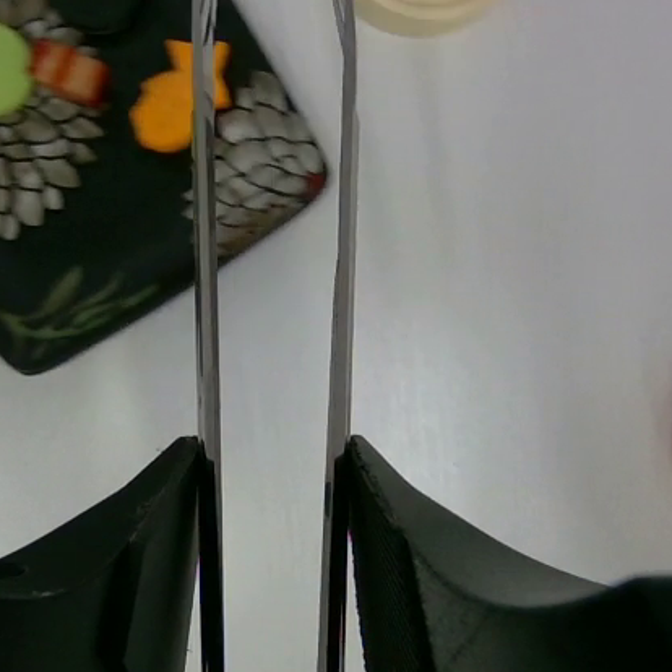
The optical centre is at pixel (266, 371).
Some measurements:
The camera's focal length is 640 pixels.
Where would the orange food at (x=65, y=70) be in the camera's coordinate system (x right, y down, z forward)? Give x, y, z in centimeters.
[-9.7, -14.5, 30.3]

